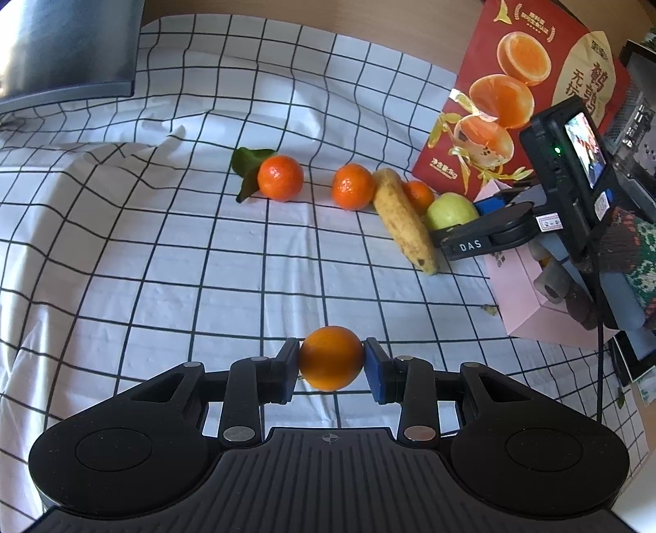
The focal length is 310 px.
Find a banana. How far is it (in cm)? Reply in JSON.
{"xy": [402, 221], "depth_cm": 28.2}
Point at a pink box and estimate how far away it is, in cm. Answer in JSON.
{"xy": [529, 315], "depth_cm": 24.0}
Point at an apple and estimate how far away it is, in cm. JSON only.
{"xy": [452, 210], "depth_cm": 29.0}
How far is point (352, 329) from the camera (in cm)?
22.7
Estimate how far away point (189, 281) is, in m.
0.215
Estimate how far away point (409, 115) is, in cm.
40.5
